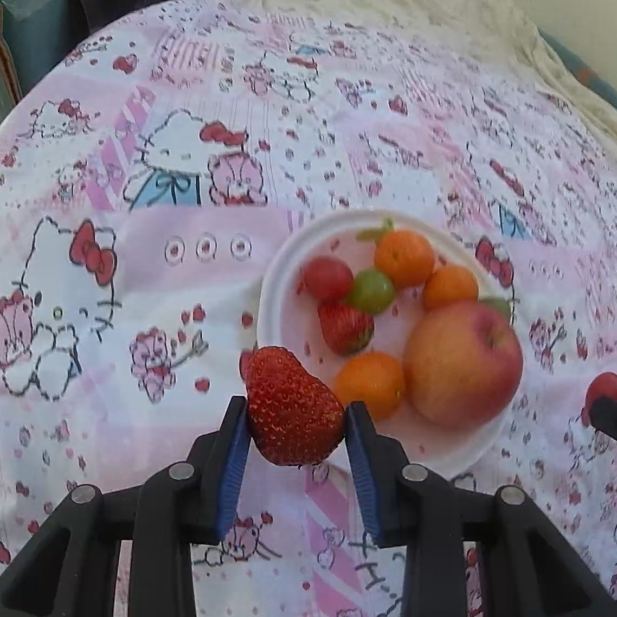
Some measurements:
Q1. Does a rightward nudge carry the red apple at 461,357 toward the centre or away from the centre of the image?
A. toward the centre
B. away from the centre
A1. B. away from the centre

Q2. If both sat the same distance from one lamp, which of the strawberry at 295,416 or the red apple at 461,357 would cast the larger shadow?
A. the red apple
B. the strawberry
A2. A. the red apple

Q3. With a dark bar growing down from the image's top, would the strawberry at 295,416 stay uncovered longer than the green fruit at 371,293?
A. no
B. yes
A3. B. yes

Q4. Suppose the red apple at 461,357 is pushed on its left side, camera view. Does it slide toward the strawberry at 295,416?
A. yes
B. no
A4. B. no

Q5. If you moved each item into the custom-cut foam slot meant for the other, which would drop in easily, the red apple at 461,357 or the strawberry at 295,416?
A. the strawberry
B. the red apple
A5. A. the strawberry

